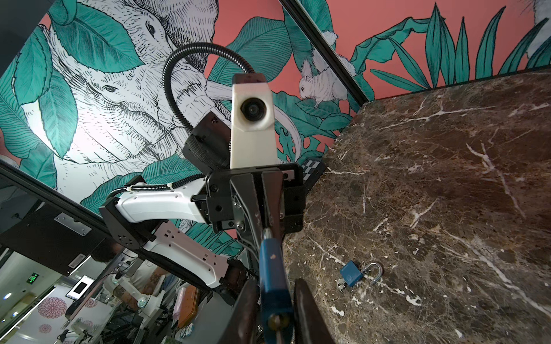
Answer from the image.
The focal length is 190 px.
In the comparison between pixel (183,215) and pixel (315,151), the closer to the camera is pixel (183,215).
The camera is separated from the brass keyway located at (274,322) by 7.1 centimetres.
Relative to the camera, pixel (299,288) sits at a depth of 7.8 centimetres.
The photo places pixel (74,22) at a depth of 57.9 centimetres.
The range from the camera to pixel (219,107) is 72.9 centimetres.
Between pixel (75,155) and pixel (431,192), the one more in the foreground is pixel (431,192).
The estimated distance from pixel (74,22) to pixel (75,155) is 37.6 centimetres.
